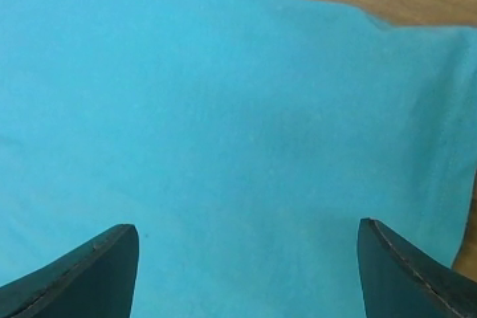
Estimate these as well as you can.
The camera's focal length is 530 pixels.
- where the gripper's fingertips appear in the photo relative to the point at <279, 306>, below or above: Above
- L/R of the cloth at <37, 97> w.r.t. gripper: Left
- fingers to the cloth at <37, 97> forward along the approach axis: 0.138 metres
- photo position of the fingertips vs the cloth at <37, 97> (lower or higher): Lower
